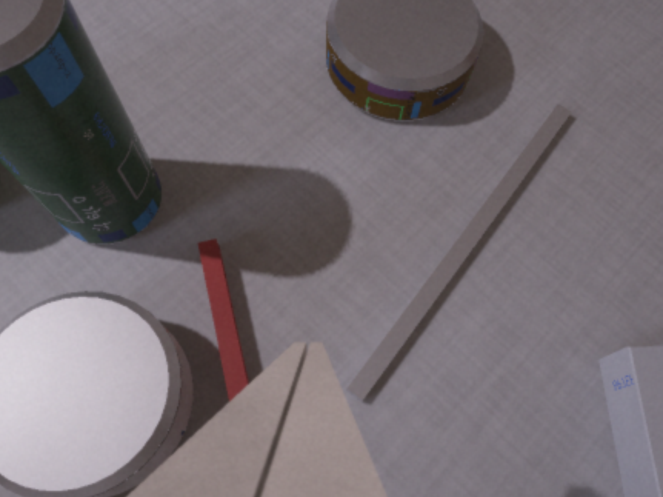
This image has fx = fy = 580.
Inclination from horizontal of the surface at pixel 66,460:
0 degrees
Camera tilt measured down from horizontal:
67 degrees
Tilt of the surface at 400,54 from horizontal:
0 degrees
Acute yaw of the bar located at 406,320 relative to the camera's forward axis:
34 degrees
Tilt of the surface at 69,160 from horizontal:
90 degrees
